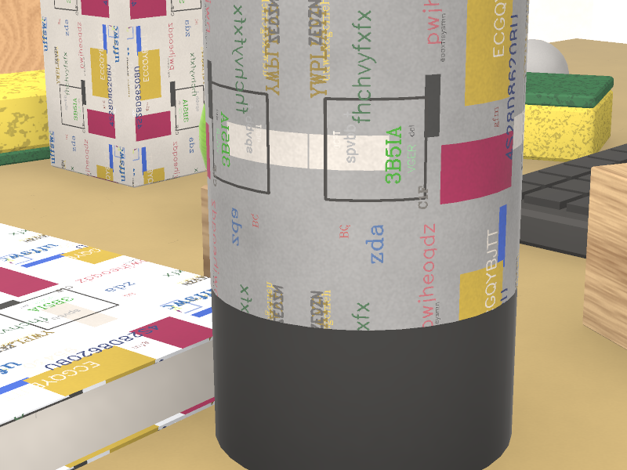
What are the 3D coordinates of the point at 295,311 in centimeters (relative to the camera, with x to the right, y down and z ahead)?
(-0.4, 1.7, 28.2)

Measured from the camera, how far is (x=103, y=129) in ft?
1.90

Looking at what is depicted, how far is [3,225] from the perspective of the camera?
441 millimetres

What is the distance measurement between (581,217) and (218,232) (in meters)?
0.21

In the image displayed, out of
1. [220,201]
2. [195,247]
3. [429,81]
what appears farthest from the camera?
[195,247]

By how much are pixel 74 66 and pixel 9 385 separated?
30.5cm

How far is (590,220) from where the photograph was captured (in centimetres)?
38.5

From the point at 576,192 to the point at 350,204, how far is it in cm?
24.0

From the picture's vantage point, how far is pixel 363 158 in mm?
268

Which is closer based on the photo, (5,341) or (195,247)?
(5,341)

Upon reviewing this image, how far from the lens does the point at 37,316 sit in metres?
0.35

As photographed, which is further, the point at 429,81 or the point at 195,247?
the point at 195,247

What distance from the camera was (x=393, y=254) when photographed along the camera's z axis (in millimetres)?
275

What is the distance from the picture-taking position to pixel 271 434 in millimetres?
294

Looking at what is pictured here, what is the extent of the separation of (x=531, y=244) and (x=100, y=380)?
0.22 m

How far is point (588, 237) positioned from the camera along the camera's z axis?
15.25 inches

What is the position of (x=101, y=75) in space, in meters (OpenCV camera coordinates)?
(-0.095, -0.072, 0.570)

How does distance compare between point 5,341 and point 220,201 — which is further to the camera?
point 5,341

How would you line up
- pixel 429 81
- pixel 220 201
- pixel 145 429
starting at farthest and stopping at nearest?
pixel 145 429 → pixel 220 201 → pixel 429 81

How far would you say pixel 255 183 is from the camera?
279 millimetres

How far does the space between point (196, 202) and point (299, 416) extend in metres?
0.27

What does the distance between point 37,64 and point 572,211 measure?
2.049ft

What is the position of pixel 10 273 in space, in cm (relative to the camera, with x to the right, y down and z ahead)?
(-9.3, 1.2, 38.7)
